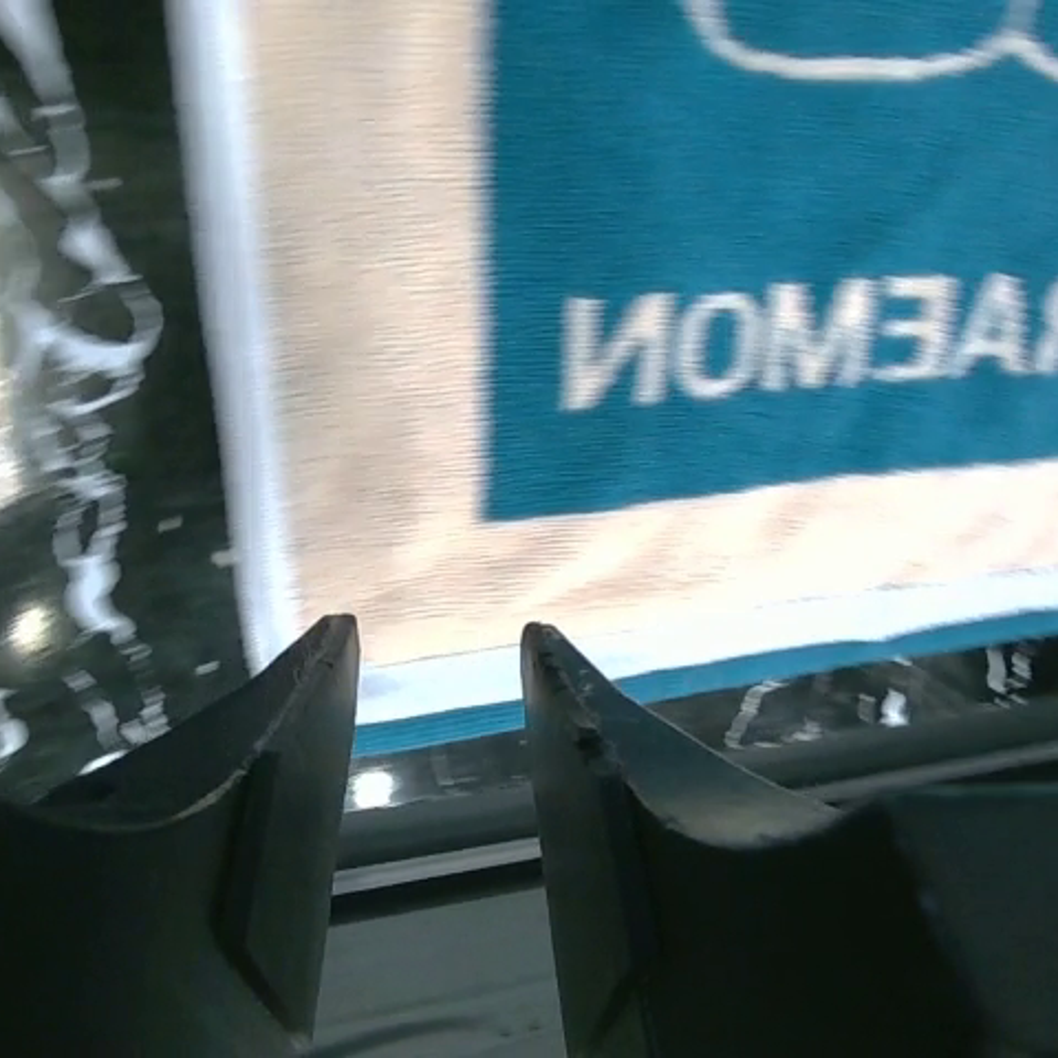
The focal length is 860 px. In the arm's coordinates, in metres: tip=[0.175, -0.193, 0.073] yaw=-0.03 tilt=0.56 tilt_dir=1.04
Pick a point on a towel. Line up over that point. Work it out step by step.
Towel: pixel (688, 331)
Where the gripper would land: (369, 531)
Error right in the image ≈ 0.076 m
Error up in the image ≈ 0.043 m
Image right, in the arm's axes = (cos(yaw), sin(yaw)) = (cos(-0.03), sin(-0.03)) = (1.000, -0.030)
Image up, in the arm's axes = (-sin(yaw), cos(yaw)) = (0.030, 1.000)
Move = error right × image right + error up × image up = 0.076 × (1.000, -0.030) + 0.043 × (0.030, 1.000) = (0.077, 0.041) m
Goal = tip + move = (0.175, -0.193) + (0.077, 0.041) = (0.252, -0.152) m
Distance to move = √(0.077² + 0.041²) = 0.087 m
Lined up before moving (within 0.02 m)? 0.087 ≥ 0.02, so no
